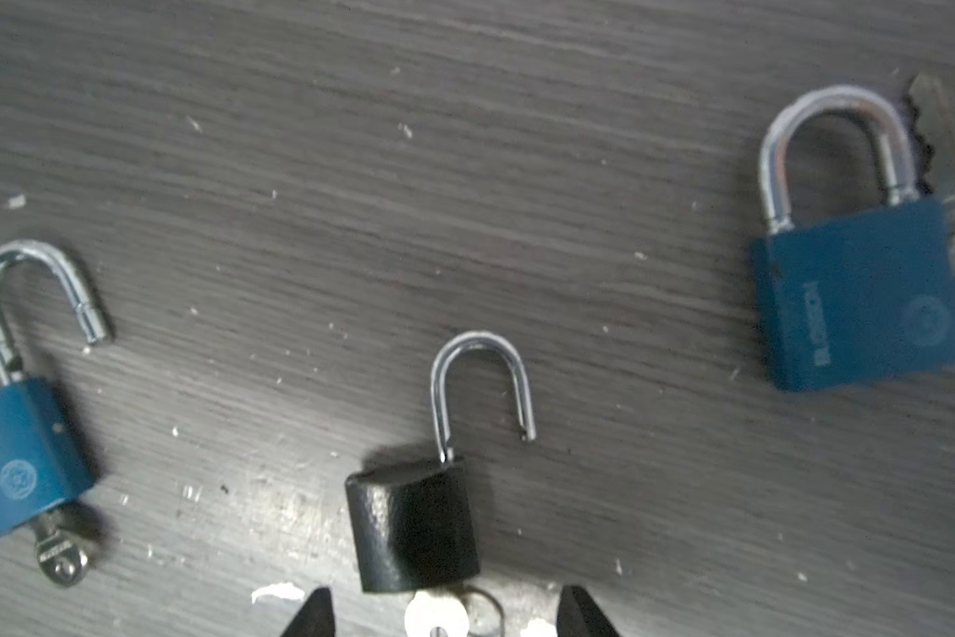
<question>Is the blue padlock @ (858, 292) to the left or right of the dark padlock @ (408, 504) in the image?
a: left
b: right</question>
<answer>b</answer>
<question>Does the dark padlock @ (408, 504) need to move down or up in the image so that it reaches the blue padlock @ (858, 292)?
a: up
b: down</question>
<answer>a</answer>
